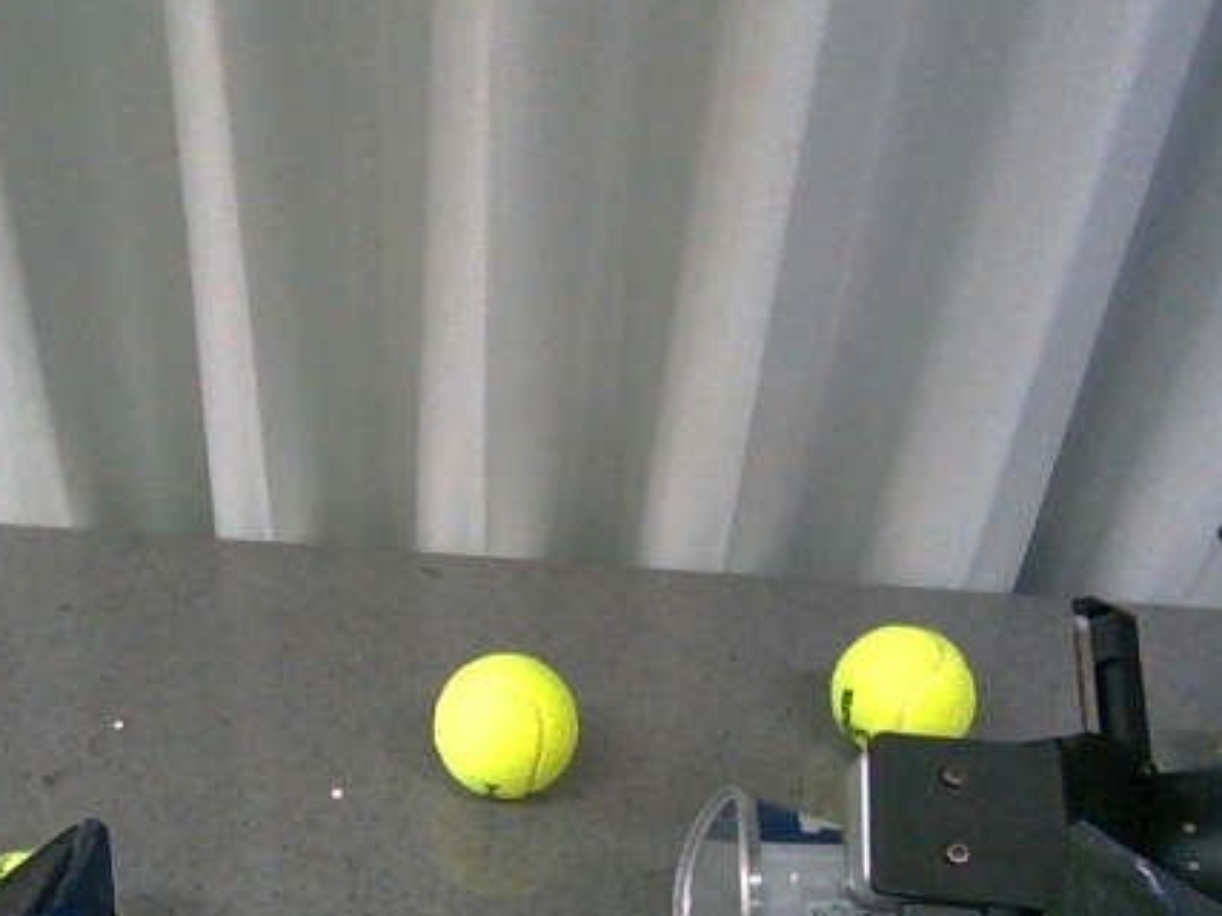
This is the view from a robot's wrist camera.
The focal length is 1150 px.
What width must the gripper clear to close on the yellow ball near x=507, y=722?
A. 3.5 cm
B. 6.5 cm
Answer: B.
